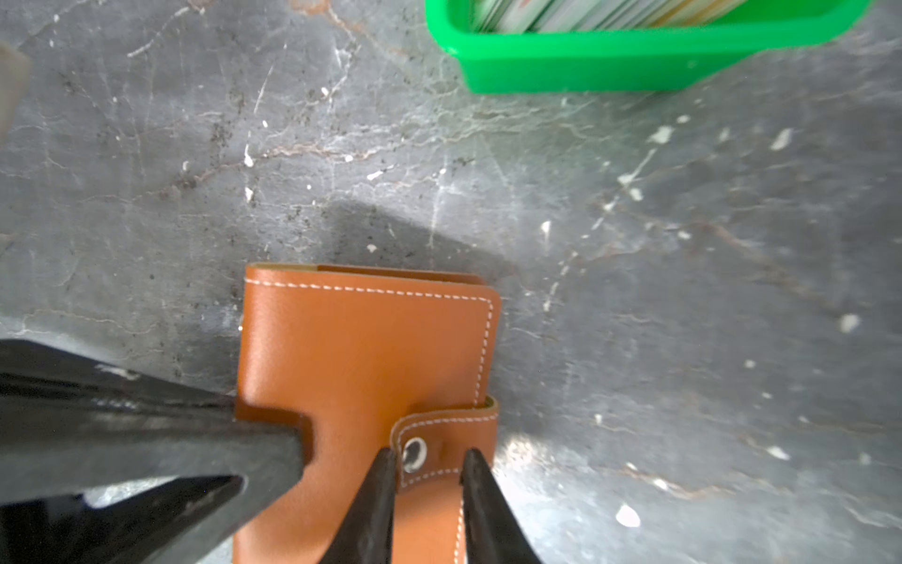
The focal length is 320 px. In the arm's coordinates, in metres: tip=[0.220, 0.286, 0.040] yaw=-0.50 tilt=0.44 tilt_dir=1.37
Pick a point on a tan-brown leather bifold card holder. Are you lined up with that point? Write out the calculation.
Tan-brown leather bifold card holder: at (368, 347)
Spot straight below the gripper: (429, 455)
Offset right in the image ~ -0.017 m
Offset up in the image ~ 0.033 m
Image right, in the arm's axes = (cos(yaw), sin(yaw)) = (cos(-0.50), sin(-0.50)) = (0.878, -0.479)
Image up, in the arm's axes = (-sin(yaw), cos(yaw)) = (0.479, 0.878)
Move = offset right * image right + offset up * image up = -0.017 * (0.878, -0.479) + 0.033 * (0.479, 0.878) = (0.001, 0.037) m
New position = tip + move = (0.220, 0.286) + (0.001, 0.037) = (0.221, 0.323) m
Distance to move = sqrt(0.001**2 + 0.037**2) = 0.037 m
Lined up (within 0.02 m)? 0.037 >= 0.02, so no
